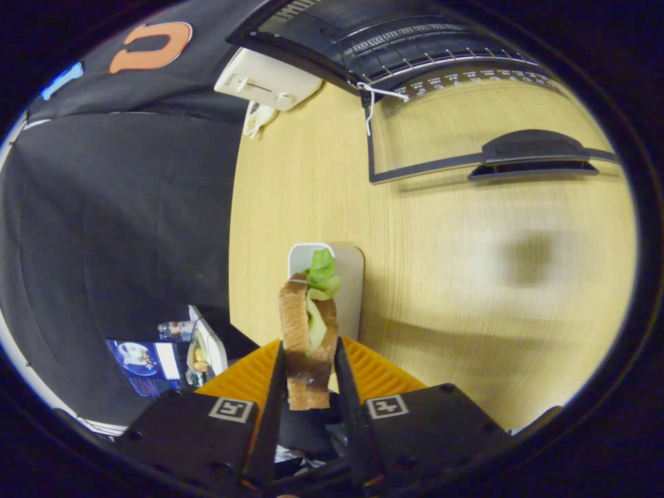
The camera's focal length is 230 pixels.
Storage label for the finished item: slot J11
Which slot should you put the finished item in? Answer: Slot J11
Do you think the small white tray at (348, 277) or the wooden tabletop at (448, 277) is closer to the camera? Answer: The wooden tabletop.
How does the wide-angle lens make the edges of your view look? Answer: Curved, with dark rounded borders
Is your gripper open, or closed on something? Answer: It is closed on a piece of food with brown bread and green leaves.
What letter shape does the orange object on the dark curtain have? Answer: A letter U
